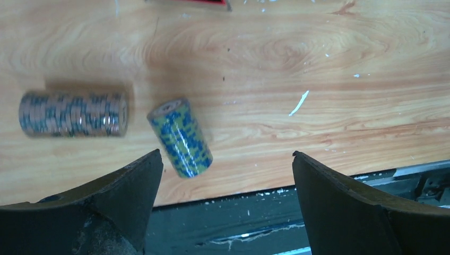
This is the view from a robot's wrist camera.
distance the brown roll at pixel 74,113 to the green-blue roll at pixel 181,139 (cm)	8
breadth of the green-blue roll at pixel 181,139 (cm)	4
the green-blue roll at pixel 181,139 major axis length (cm)	7
